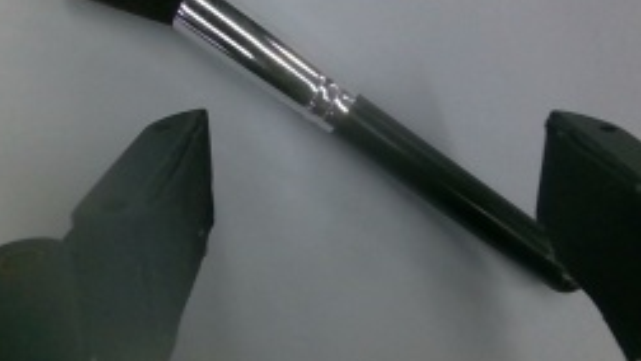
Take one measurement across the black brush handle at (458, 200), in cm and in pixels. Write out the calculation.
Real span: about 1.1 cm
Endpoints: (448, 215), (475, 178)
Span in pixels = sqrt((475 - 448)^2 + (215 - 178)^2) = 46 px
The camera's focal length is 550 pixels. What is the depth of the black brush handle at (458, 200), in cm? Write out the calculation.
Depth = focal length * real span / span in pixels = 550 * 1.1 / 46 = 13.2 cm
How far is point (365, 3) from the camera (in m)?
0.144
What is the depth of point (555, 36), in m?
0.147
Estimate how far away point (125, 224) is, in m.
0.066
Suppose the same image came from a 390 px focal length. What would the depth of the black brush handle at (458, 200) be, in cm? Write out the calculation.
Depth = focal length * real span / span in pixels = 390 * 1.1 / 46 = 9.3 cm
